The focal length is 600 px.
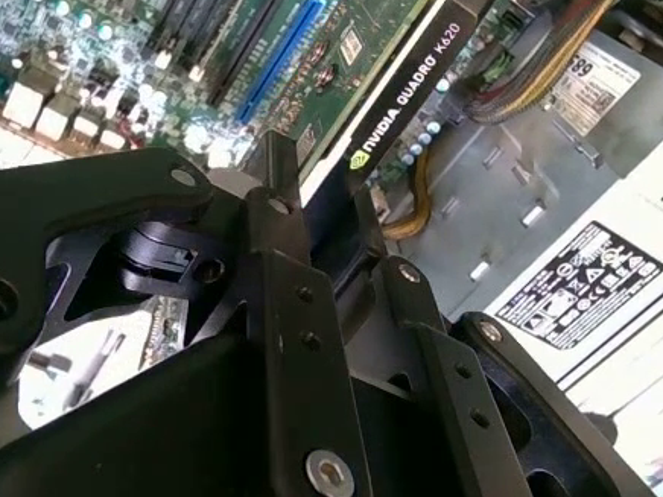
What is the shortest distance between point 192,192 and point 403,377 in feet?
0.156

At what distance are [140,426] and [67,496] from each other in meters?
0.012

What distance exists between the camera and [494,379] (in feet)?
0.370

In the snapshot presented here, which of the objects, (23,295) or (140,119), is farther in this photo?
(140,119)

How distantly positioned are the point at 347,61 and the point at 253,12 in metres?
0.214

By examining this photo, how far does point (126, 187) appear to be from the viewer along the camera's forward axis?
94 mm

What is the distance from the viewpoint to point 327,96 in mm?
153

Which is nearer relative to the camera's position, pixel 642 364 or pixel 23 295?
pixel 23 295

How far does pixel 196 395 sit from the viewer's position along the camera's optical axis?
0.245 feet

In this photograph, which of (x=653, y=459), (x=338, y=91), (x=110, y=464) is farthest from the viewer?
(x=653, y=459)

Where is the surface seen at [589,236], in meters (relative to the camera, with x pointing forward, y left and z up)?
(0.276, -0.114, 0.006)

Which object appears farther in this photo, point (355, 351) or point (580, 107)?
point (580, 107)

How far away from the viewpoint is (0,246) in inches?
2.80

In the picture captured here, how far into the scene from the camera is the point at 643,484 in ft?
0.314

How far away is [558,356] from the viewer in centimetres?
31.8

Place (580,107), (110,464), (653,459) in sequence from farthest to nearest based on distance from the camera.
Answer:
1. (653,459)
2. (580,107)
3. (110,464)

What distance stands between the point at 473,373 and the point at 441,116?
31.2cm

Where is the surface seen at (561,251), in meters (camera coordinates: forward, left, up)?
(0.280, -0.104, -0.001)

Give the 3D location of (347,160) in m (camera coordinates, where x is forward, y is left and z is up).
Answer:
(0.144, -0.004, 0.021)

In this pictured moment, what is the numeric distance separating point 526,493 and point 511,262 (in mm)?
230

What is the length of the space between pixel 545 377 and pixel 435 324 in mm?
22

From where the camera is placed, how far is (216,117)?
1.231 feet

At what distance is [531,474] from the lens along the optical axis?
0.103 m
